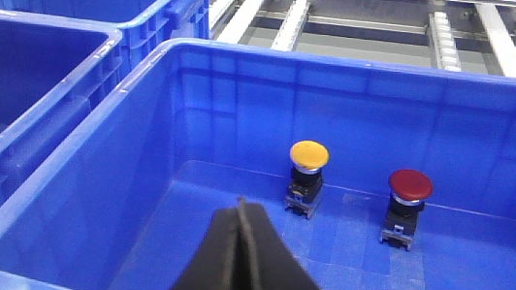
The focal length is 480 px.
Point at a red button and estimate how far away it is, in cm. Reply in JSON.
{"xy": [410, 185], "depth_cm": 44.8}
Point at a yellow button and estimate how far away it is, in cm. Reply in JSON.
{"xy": [308, 154], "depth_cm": 48.3}
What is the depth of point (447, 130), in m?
0.477
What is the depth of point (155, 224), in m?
0.506
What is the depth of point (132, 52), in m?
0.557
